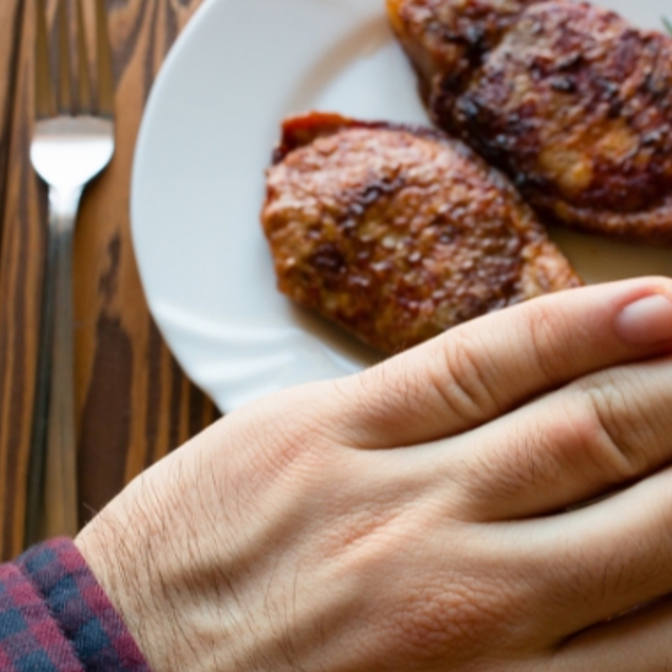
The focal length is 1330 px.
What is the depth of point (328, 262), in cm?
41.6
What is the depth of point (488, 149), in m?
0.440
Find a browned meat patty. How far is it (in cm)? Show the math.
Pixel: (400, 230)
Edges: (269, 188), (573, 287)
Span in pixels = sqrt((573 - 269)^2 + (287 - 188)^2) = 320 px
Physical span ≈ 10.1 cm
Depth = focal length * physical span / span in pixels = 1330 * 10.1 / 320 = 42.0 cm
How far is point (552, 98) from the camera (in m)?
0.436
